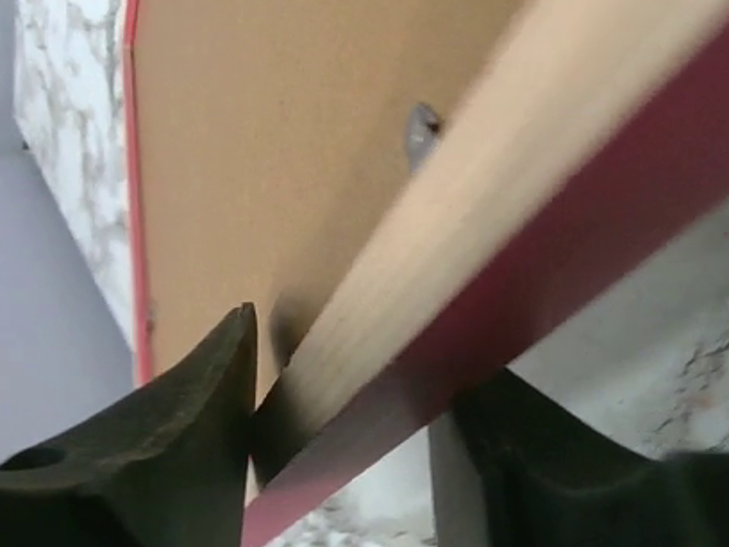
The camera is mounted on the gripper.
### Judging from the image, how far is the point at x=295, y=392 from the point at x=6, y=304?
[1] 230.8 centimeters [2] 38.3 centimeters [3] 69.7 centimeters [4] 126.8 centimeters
[3]

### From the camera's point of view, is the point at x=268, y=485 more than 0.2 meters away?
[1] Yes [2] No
[2]

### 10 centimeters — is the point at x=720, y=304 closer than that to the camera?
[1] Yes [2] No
[2]

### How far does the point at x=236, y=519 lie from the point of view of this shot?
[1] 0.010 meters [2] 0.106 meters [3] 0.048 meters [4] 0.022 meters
[2]

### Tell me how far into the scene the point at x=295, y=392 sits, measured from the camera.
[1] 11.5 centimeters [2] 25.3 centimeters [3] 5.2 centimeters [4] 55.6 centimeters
[1]

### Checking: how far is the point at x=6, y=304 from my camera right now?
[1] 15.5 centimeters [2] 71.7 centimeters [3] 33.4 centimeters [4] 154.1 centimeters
[2]

